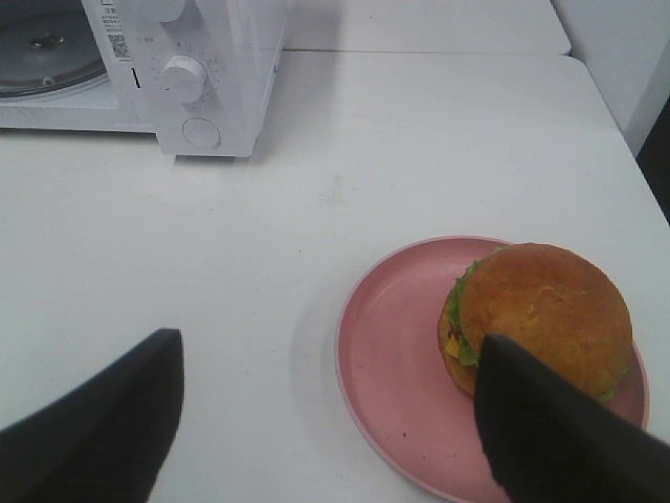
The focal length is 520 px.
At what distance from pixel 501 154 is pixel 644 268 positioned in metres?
0.173

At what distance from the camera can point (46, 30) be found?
0.621 meters

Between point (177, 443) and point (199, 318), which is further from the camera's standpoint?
point (199, 318)

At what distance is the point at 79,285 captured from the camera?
43.7cm

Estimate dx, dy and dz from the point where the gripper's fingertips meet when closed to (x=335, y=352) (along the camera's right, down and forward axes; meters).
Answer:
(0.000, 0.050, 0.233)

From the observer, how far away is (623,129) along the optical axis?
572 millimetres

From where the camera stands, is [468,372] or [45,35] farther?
[45,35]

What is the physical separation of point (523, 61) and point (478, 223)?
29.5cm

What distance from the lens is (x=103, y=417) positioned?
78 mm

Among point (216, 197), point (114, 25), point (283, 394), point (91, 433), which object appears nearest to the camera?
point (91, 433)

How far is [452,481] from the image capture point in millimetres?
311

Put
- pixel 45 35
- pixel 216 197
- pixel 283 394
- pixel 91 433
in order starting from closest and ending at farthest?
pixel 91 433, pixel 283 394, pixel 216 197, pixel 45 35

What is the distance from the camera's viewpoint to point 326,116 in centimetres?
59.2

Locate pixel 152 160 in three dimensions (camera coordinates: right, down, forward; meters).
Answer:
(-0.190, -0.074, 0.544)

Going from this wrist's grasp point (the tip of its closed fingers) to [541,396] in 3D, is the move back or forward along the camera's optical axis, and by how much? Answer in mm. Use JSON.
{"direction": "back", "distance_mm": 27}

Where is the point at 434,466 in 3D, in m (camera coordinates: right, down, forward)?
(0.060, 0.141, 0.318)

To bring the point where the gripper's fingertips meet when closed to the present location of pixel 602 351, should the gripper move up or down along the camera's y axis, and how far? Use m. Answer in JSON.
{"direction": "down", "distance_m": 0.029}

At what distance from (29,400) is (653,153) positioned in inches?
24.71

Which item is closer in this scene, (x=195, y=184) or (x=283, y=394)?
(x=283, y=394)

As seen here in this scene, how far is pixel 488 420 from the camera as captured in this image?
0.374ft

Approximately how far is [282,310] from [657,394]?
27.1 centimetres

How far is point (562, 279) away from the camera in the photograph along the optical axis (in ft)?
0.939

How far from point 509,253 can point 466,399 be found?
106 millimetres

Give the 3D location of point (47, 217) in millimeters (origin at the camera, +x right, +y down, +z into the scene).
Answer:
(-269, -14, 493)

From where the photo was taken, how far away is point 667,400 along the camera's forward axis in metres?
0.356

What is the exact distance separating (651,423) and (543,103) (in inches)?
14.65

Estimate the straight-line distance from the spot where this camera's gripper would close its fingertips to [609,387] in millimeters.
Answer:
215
